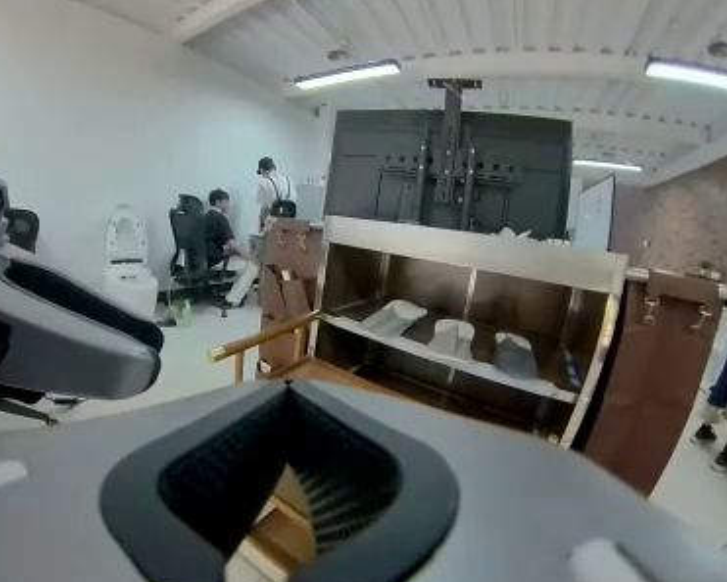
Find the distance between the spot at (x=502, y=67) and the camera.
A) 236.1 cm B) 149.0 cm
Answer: A
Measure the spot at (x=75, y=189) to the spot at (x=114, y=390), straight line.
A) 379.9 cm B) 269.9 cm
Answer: B
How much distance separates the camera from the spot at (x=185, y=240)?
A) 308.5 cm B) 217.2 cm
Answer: B
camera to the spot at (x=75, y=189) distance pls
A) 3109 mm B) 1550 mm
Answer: B
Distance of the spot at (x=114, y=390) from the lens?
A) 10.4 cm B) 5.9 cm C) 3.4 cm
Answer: A
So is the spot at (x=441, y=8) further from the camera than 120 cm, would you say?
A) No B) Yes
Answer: B
